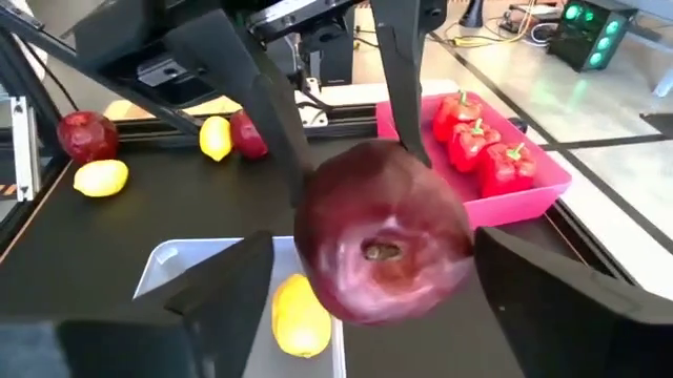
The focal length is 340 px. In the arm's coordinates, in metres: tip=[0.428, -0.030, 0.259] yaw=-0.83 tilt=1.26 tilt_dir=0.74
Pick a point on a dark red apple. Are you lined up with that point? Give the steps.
Dark red apple: pixel (384, 232)
Where the gripper would land if lowered straight down: (369, 246)
Gap right in the picture ≈ 0.004 m
Gap up in the picture ≈ -0.002 m
Picture right, in the arm's axes = (cos(yaw), sin(yaw)) = (cos(-0.83), sin(-0.83)) = (0.675, -0.738)
Picture up, in the arm's axes = (-sin(yaw), cos(yaw)) = (0.738, 0.675)
Move = gap right × picture right + gap up × picture up = 0.004 × (0.675, -0.738) + (-0.002) × (0.738, 0.675) = (0.001, -0.004) m
Target = tip + move = (0.428, -0.030) + (0.001, -0.004) = (0.429, -0.034) m
Distance to move = √(0.001² + (-0.004)²) = 0.004 m
Lined up (within 0.02 m)? 0.004 < 0.02, so yes
